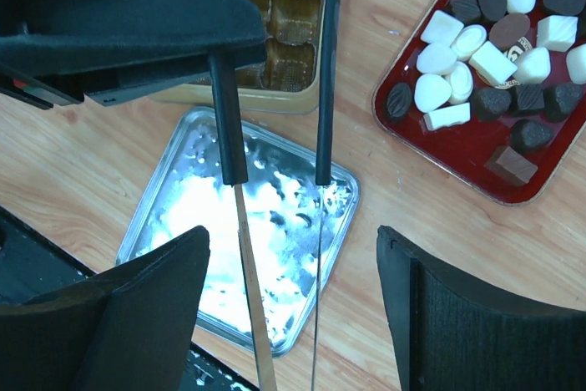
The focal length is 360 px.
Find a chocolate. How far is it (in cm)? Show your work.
Pixel: (490, 64)
Opposite edges: (477, 50), (506, 79)
Apparent span = √((506 - 477)² + (79 - 50)²) = 41 px
Physical span ≈ 3.7 cm
Distance = focal length × physical span / apparent span = 360 × 3.7 / 41 = 32.5 cm
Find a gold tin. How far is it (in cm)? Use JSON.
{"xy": [281, 101], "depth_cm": 30.0}
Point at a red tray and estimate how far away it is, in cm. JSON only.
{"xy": [467, 153], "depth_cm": 32.9}
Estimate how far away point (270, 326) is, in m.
0.332
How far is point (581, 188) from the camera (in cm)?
32.1
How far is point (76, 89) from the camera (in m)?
0.146
